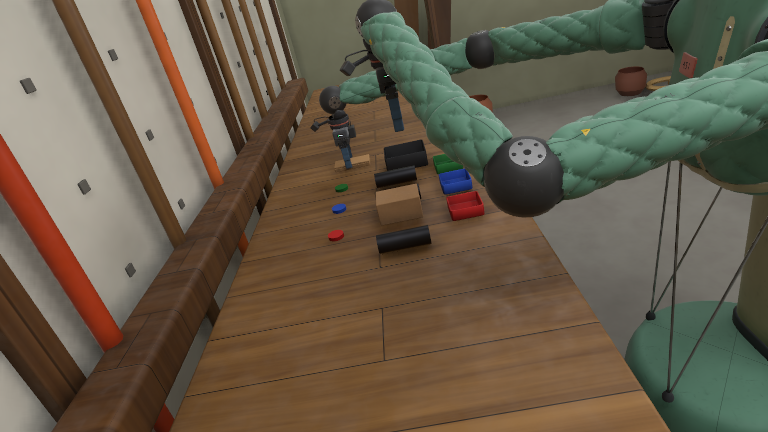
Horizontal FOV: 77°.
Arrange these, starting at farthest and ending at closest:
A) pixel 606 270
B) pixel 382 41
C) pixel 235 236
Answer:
pixel 606 270 > pixel 235 236 > pixel 382 41

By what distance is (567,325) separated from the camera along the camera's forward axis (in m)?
0.793

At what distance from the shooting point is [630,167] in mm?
672

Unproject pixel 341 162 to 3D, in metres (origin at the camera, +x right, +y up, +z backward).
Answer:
(-0.144, 0.181, -1.633)

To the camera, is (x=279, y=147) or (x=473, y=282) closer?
(x=473, y=282)

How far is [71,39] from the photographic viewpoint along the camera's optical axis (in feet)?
3.106

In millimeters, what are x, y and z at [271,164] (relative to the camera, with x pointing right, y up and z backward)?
(-407, 186, -1746)

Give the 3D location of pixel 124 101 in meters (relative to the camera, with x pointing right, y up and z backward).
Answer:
(-0.616, 0.272, -1.147)

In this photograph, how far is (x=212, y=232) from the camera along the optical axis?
118.7 centimetres

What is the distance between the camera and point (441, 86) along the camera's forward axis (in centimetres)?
78.4

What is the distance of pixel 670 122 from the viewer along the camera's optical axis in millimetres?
660

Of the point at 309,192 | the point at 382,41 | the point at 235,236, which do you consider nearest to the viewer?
the point at 382,41

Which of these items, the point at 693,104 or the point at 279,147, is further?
the point at 279,147

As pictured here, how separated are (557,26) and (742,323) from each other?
990mm

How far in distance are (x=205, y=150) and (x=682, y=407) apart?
147.7cm

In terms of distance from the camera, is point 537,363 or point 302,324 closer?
point 537,363

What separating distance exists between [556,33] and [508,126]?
2595 mm

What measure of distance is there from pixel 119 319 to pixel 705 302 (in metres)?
1.637

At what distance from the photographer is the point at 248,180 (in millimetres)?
1476

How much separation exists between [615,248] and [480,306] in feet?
5.226

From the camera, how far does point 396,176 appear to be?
139.8cm

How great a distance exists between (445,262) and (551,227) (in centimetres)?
161.5

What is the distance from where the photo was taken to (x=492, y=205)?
47.00 inches
